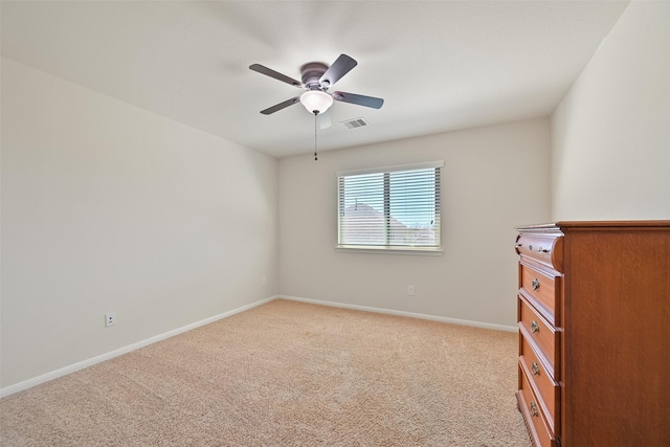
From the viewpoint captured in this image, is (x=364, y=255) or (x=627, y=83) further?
(x=364, y=255)

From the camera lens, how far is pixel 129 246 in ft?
9.11

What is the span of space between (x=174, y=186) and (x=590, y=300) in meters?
3.57

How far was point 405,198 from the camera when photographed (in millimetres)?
3811

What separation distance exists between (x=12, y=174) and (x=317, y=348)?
2788 mm

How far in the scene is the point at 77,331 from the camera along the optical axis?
2.40m

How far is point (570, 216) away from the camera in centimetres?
246

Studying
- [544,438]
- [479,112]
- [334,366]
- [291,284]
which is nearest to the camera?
[544,438]

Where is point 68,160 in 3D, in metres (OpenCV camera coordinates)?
(-2.22, -0.52, 2.36)

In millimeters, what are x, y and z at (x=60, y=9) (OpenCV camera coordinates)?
(-1518, -1180, 1564)

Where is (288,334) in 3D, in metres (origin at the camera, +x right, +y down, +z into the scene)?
(-0.51, 1.23, 3.13)

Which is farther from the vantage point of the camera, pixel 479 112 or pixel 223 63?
pixel 479 112

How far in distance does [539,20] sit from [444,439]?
2.44m

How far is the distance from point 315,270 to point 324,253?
0.31 metres

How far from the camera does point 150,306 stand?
2947mm

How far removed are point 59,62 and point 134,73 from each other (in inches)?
18.3

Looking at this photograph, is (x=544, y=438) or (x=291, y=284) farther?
(x=291, y=284)

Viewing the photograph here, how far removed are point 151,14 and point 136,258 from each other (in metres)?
2.18

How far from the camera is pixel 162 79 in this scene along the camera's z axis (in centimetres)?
228

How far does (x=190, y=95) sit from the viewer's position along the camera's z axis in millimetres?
2566

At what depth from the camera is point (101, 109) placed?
8.38 feet

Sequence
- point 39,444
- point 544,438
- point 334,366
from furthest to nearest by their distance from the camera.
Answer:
1. point 334,366
2. point 39,444
3. point 544,438

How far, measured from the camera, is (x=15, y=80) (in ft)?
6.77
